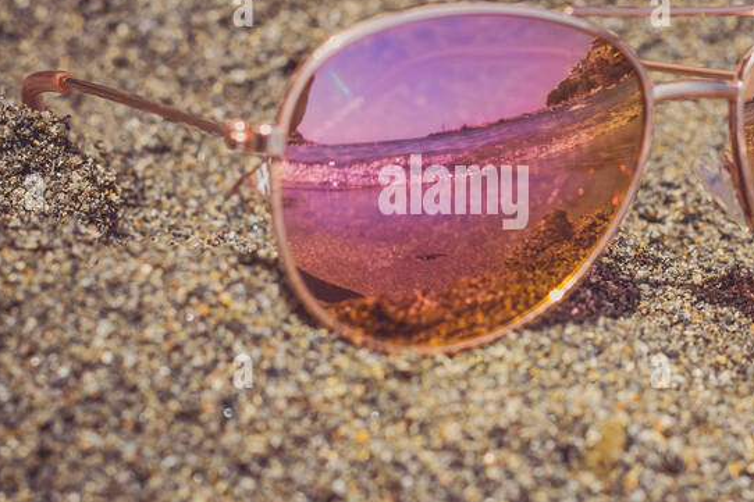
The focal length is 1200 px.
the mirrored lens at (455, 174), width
It measures about 0.05 m.
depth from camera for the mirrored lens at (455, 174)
About 0.20 m.
